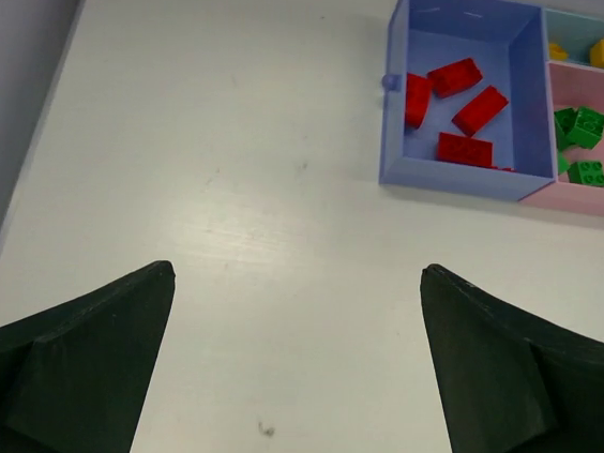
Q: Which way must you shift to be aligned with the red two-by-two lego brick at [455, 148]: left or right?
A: right
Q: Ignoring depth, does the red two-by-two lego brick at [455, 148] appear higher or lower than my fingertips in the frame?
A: higher
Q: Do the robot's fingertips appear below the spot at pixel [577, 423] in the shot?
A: no
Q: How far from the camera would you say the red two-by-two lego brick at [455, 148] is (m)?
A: 0.474 m
